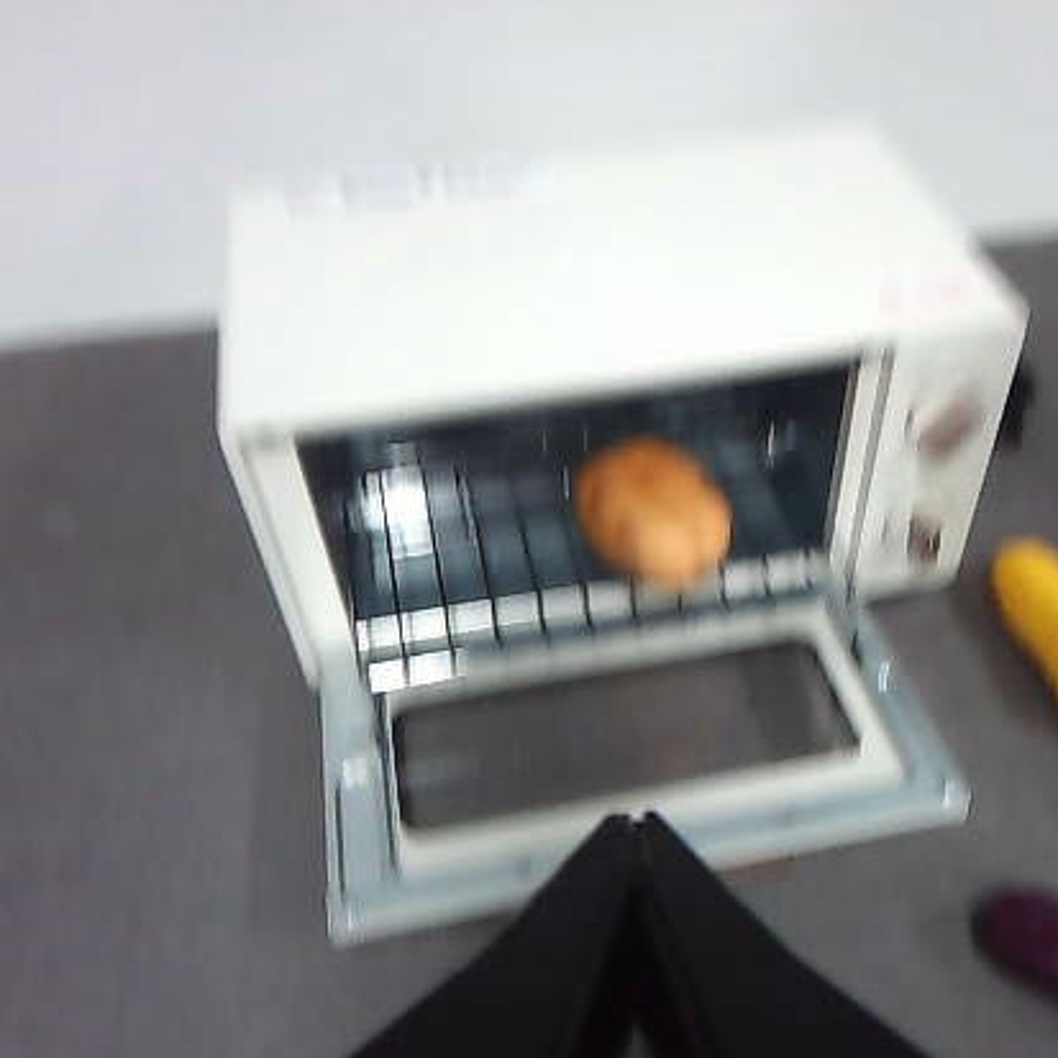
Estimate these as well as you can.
the potato width (real) = 3.3 in
the lowered door distance from viewpoint = 24.0 in
the oven real width = 14.1 in
sensor-to-potato distance = 21.2 in
